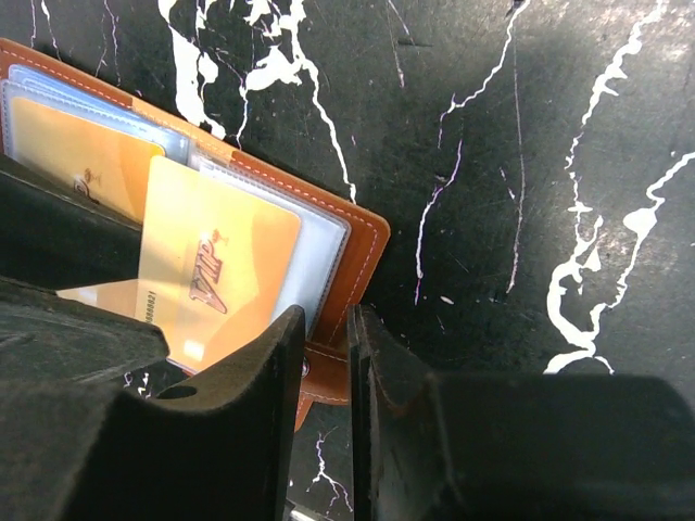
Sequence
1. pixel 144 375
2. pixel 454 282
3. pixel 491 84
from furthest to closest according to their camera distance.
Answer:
pixel 144 375
pixel 454 282
pixel 491 84

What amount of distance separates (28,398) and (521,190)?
11.7cm

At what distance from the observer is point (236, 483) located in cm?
6.0

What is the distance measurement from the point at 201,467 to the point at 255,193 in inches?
4.00

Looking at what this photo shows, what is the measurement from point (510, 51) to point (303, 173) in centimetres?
6.9

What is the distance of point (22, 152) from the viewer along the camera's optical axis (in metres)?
0.155

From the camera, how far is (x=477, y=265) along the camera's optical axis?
13.1cm

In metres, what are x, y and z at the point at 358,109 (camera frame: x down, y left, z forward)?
(-0.046, -0.003, 0.125)

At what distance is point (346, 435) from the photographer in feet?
0.585

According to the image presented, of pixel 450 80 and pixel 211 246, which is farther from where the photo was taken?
pixel 211 246

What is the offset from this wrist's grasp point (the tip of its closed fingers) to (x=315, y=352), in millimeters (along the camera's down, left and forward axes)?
(15, 4, 6)

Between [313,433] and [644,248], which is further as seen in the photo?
[313,433]

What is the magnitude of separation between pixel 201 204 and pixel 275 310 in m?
0.044

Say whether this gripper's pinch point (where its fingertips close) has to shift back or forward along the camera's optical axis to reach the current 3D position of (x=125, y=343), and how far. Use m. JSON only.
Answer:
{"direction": "back", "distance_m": 0.028}

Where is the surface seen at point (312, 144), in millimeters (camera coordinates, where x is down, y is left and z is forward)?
(-38, 11, 134)

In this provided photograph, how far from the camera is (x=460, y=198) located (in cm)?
12.5

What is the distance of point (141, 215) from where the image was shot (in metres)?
0.155

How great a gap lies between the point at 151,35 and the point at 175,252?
7.2 cm

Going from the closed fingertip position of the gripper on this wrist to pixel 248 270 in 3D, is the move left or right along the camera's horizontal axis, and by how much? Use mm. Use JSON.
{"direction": "left", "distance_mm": 27}

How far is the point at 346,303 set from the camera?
0.483 feet

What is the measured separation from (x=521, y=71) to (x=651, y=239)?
2.20 inches

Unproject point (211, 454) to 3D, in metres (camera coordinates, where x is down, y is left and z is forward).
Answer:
(0.023, 0.016, 0.050)

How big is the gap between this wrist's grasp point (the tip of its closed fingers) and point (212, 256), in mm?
44

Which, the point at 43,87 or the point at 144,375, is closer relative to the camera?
the point at 43,87

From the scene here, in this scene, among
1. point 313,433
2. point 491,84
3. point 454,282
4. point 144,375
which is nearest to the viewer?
point 491,84

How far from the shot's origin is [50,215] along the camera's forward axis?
143 millimetres

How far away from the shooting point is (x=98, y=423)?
0.031 meters
